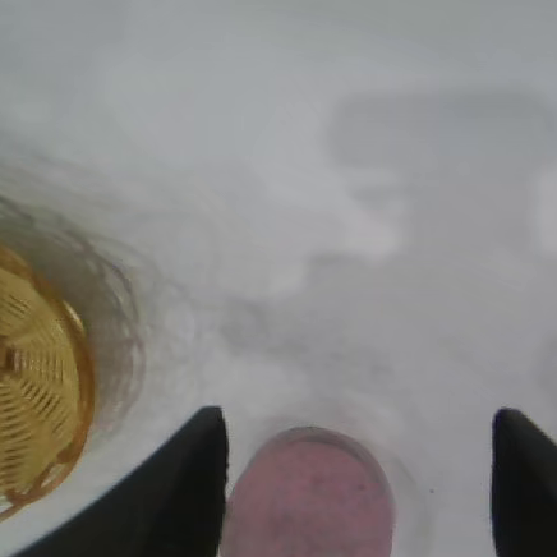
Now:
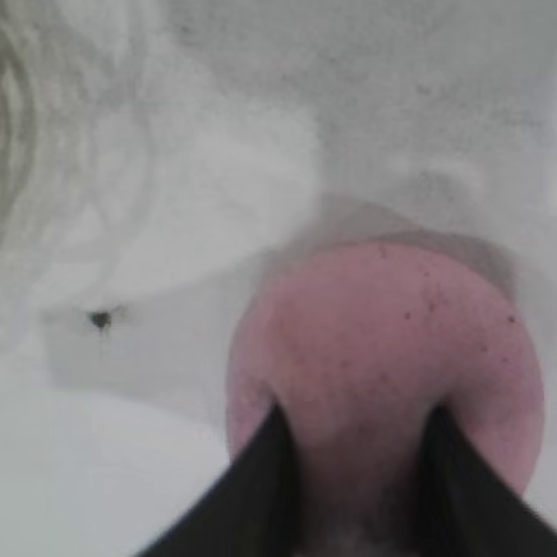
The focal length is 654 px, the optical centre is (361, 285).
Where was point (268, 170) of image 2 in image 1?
[259, 394]
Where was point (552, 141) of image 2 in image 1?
[401, 383]
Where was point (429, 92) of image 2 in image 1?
[339, 359]
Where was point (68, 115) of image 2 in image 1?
[162, 366]
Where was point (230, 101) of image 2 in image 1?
[242, 361]
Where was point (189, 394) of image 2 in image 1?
hidden
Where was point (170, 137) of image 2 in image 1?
[211, 377]
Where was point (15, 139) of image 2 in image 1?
[134, 377]
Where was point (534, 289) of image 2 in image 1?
[399, 460]
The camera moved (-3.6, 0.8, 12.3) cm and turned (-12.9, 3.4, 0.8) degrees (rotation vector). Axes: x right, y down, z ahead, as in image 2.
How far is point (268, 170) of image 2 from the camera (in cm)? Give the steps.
Same point in image 1: (259, 394)
Lens distortion: small
With the camera's turn undone = (259, 394) rotated by (12.9, -3.4, -0.8) degrees = (221, 248)
Shift in y = 248 - 170 = 78 px
Pixels from centre = 248 - 285 = -37 px
Depth = (focal length * move down - pixels from centre * move ahead) / shift = (654 * 0.8 - (-37) * 12.3) / 78 = (523.2 - (-455.1)) / 78 = 978.3 / 78 = 12.5 cm
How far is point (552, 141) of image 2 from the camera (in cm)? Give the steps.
Same point in image 1: (401, 383)
Lens distortion: small
With the camera's turn undone = (401, 383) rotated by (12.9, -3.4, -0.8) degrees = (362, 235)
Shift in x = 362 - 552 = -190 px
Pixels from centre = 362 - 361 = 1 px
Depth = (focal length * move right - pixels from centre * move ahead) / shift = (654 * (-3.6) - 1 * 12.3) / (-190) = (-2354.4 - 12.3) / (-190) = -2366.7 / (-190) = 12.5 cm
